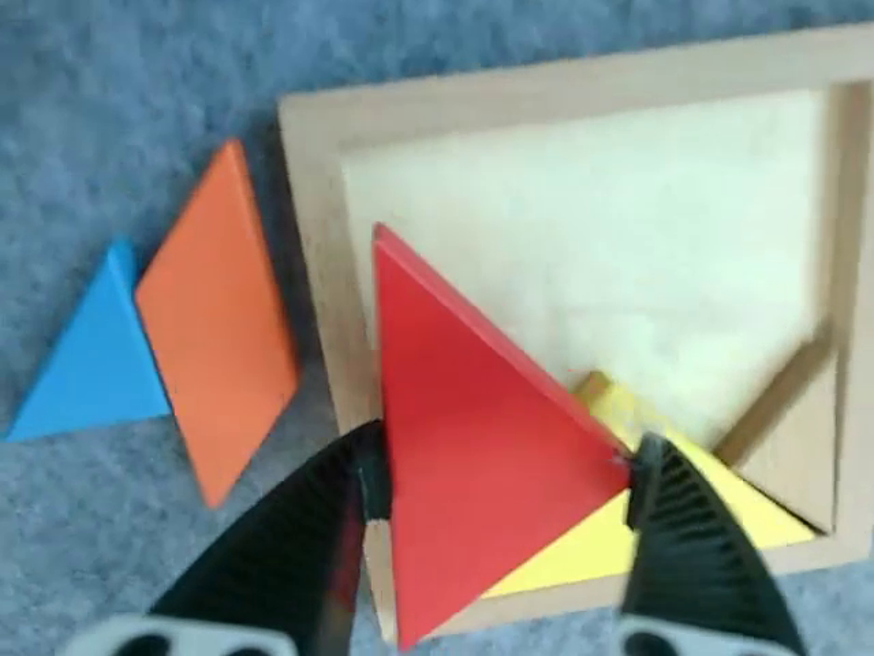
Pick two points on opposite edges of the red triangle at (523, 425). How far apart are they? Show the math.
Actual span ≈ 3.8 cm
Opposite edges: (389, 435), (596, 421)
Apparent span = √((596 - 389)² + (435 - 421)²) = 207 px
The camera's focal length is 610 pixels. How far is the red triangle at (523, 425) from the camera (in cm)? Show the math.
Depth = focal length · actual span / apparent span = 610 · 3.8 / 207 = 11.2 cm
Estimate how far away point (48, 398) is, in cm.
12.1
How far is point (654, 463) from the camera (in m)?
0.107
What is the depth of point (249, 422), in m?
0.125
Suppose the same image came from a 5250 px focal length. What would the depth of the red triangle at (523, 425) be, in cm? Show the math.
Depth = focal length · actual span / apparent span = 5250 · 3.8 / 207 = 96.4 cm
